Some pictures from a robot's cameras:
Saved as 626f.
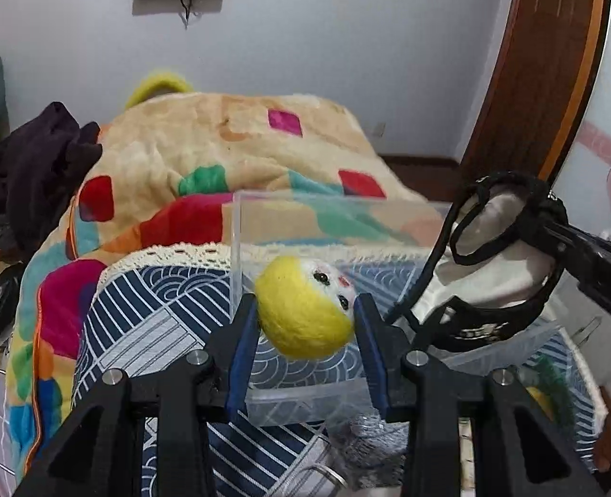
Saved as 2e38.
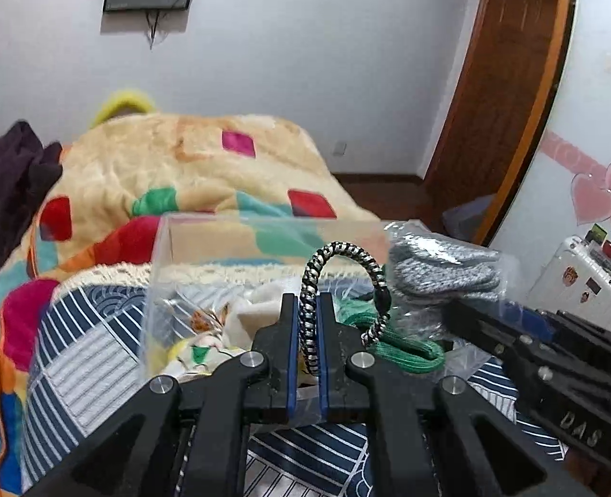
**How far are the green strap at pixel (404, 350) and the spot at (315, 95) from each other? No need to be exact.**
approx 1633 millimetres

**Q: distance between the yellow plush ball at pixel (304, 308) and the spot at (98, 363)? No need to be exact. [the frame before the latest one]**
Just about 172 millimetres.

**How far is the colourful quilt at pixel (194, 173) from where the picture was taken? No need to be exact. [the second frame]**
546 millimetres, roughly.

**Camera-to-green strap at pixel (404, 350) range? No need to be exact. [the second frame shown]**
About 147 millimetres.

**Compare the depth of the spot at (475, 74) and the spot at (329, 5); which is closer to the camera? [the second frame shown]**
Pretty sure it's the spot at (329, 5).

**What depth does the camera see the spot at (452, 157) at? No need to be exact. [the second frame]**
1943 millimetres or so.

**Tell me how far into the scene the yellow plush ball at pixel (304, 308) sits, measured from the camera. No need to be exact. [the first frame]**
Estimated at 110 millimetres.

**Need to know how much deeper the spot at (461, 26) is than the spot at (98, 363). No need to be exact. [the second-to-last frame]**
1143 millimetres, approximately.

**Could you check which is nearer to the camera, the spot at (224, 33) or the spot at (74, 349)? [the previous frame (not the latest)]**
It's the spot at (74, 349).

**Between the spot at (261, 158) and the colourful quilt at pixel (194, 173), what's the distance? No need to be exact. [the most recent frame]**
The distance is about 179 millimetres.

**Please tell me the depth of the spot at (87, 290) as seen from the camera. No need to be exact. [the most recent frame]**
That's 220 millimetres.

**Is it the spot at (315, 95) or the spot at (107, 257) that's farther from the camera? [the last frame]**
The spot at (315, 95).

